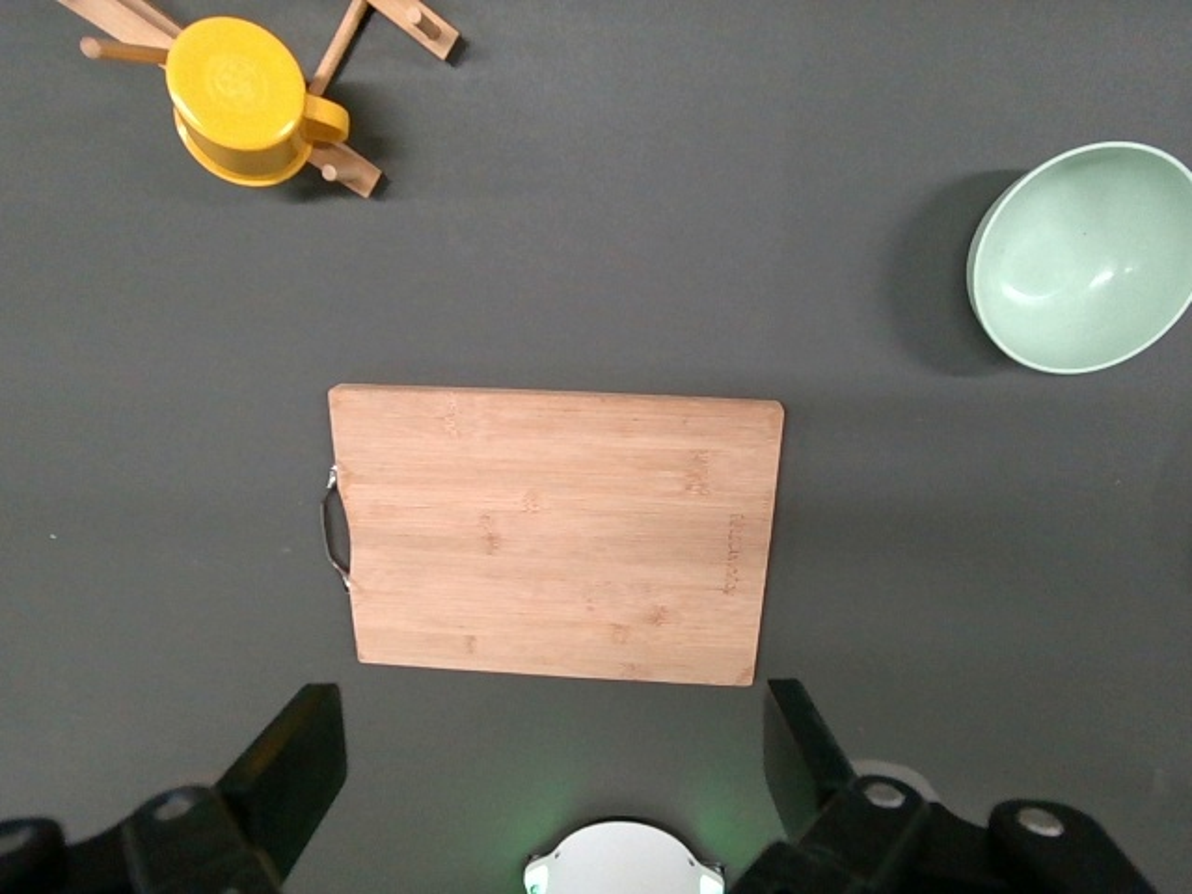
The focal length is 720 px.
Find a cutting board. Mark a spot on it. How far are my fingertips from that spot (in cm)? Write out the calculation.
Where the fingertips would meet: pixel (556, 727), depth ≈ 16.4 cm
Cutting board: pixel (541, 531), depth ≈ 55.6 cm
Ahead = object depth − fingertip depth = 55.6 − 16.4 = 39.2 cm
Right of the fingertips ≈ -3.6 cm
Down from the fingertips ≈ -0.3 cm
Distance = √(ahead² + right² + down²) = √(39.2² + (-3.6)² + (-0.3)²) = 39.4 cm
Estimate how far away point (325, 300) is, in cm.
52.0
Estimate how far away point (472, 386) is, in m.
0.53
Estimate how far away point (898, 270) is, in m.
0.49
